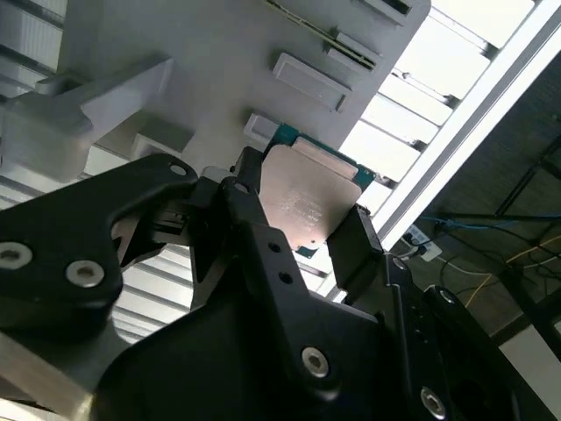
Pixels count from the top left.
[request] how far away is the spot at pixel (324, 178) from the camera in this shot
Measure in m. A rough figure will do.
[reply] 0.14
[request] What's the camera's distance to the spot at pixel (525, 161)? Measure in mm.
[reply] 1140
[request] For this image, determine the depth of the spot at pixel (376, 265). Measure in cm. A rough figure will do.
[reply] 12
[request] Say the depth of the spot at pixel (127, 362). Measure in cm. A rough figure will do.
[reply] 5
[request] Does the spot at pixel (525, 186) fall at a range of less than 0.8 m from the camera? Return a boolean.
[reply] False
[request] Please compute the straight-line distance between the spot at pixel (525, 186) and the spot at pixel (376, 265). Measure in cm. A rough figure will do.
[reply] 133
